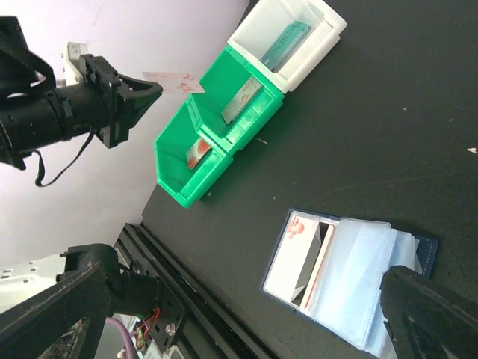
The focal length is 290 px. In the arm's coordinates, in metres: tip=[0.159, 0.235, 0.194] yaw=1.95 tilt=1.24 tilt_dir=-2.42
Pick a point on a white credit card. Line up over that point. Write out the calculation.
White credit card: pixel (175, 82)
Where the gripper would land: (436, 346)
Gap right in the picture ≈ -0.190 m
Gap up in the picture ≈ 0.353 m
Picture right, in the arm's axes = (cos(yaw), sin(yaw)) = (cos(1.95), sin(1.95)) = (-0.370, 0.929)
Picture up, in the arm's axes = (-sin(yaw), cos(yaw)) = (-0.929, -0.370)
Move = gap right × picture right + gap up × picture up = -0.190 × (-0.370, 0.929) + 0.353 × (-0.929, -0.370) = (-0.258, -0.307) m
Goal = tip + move = (0.159, 0.235) + (-0.258, -0.307) = (-0.099, -0.072) m
Length of the move = √((-0.258)² + (-0.307)²) = 0.401 m
Lined up to begin with (within 0.02 m)? 0.401 ≥ 0.02, so no
